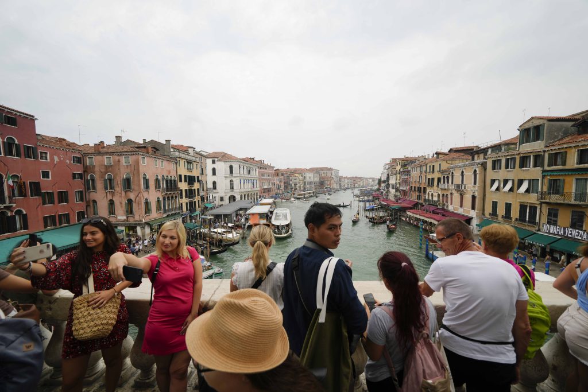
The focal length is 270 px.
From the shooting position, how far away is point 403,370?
1.38 m

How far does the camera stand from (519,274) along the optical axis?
1.73 m

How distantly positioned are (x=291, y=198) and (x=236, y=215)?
131ft

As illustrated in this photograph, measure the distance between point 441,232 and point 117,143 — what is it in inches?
1187

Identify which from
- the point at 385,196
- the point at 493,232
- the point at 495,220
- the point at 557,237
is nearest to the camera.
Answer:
the point at 493,232

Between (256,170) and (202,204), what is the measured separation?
21.9 meters

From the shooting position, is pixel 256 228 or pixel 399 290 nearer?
pixel 399 290

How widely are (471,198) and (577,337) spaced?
2622 centimetres

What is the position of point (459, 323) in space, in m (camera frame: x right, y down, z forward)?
(0.89, 0.69, 1.45)

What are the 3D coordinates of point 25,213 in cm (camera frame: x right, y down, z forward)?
(-1518, 101, 1527)

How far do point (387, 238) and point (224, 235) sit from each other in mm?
15223

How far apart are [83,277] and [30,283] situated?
23 centimetres

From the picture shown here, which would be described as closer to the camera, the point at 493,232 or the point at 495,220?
the point at 493,232

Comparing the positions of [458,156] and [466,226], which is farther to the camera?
[458,156]

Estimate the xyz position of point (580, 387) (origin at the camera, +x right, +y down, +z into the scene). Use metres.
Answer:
(1.64, 1.10, 1.55)

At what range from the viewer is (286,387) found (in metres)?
0.85

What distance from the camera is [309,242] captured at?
4.95ft

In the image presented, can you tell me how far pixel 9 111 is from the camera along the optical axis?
1411 centimetres

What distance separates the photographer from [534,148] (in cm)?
1650

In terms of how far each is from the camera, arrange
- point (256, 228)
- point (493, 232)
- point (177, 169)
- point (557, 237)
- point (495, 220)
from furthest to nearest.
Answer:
1. point (177, 169)
2. point (495, 220)
3. point (557, 237)
4. point (256, 228)
5. point (493, 232)

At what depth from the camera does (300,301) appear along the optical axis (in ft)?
4.65

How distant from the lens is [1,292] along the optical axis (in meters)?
1.41

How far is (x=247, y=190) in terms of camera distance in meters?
49.3
